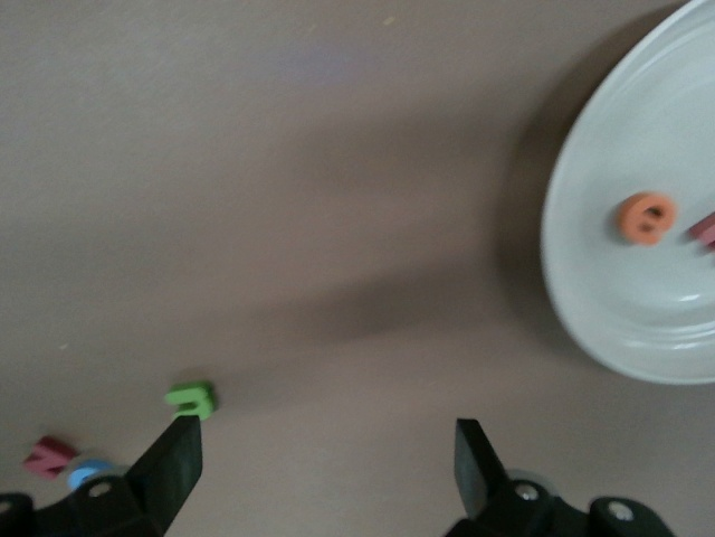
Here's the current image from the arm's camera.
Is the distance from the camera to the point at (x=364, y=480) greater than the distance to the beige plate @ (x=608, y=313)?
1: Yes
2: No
1
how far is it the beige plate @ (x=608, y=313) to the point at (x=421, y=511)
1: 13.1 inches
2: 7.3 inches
2
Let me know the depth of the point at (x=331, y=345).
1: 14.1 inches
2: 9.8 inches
2
